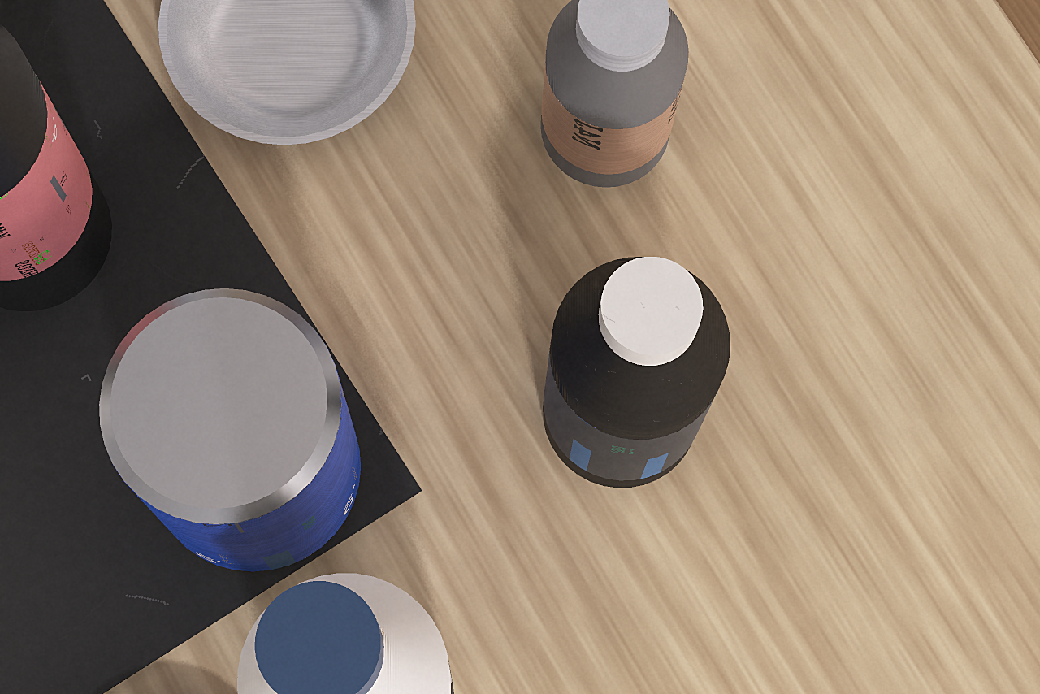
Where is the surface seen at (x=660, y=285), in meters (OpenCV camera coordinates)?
(0.041, -0.018, 0.604)

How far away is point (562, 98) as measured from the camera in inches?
27.49

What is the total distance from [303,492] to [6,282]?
0.153m

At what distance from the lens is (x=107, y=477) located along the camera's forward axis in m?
0.731

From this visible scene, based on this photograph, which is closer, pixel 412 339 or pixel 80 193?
pixel 80 193

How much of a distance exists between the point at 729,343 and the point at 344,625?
200 mm

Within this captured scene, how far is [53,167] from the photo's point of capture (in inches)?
25.87

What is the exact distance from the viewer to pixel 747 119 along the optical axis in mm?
770

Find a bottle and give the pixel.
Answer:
[612, 88]

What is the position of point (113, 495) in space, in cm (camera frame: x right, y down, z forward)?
(-14.4, 5.3, 73.0)

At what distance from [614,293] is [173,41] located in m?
0.239

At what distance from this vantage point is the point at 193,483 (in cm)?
62.0

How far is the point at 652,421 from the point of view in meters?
0.635

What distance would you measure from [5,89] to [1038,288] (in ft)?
1.238

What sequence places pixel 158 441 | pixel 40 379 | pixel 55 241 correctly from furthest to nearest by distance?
pixel 40 379 > pixel 55 241 > pixel 158 441

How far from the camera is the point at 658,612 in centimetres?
72.4

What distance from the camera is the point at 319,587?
1.616ft

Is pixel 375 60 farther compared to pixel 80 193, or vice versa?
pixel 375 60
